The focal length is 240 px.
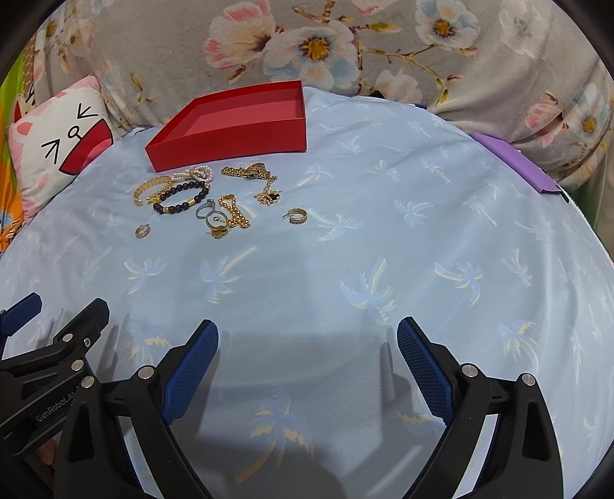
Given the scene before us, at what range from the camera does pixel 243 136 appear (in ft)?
0.90

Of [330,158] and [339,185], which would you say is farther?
[330,158]

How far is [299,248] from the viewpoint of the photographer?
18.2cm

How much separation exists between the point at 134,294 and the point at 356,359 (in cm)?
17.0

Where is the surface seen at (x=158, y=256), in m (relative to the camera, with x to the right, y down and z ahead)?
(-0.131, -0.002, 0.179)

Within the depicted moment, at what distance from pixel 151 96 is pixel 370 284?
2.338 ft

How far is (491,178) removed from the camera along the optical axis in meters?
0.28

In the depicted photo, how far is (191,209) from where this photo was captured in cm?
22.3

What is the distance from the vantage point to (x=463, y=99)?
393 mm

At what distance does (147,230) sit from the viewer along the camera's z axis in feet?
0.67

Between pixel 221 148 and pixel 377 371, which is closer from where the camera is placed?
pixel 377 371

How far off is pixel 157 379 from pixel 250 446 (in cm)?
6.4

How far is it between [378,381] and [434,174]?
0.898 ft

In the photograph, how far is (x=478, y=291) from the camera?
5.81 inches

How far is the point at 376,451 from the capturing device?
86mm

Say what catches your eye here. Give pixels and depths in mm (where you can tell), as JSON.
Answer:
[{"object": "purple strip", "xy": [514, 163]}, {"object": "black bead bracelet", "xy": [180, 198]}, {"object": "cat-face cushion", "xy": [58, 146]}, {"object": "empty red box", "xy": [234, 148], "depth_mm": 288}, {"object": "gold bangle", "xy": [146, 186]}]

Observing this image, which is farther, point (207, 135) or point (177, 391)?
point (207, 135)

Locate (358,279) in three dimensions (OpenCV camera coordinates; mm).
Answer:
(35, 15, 160)
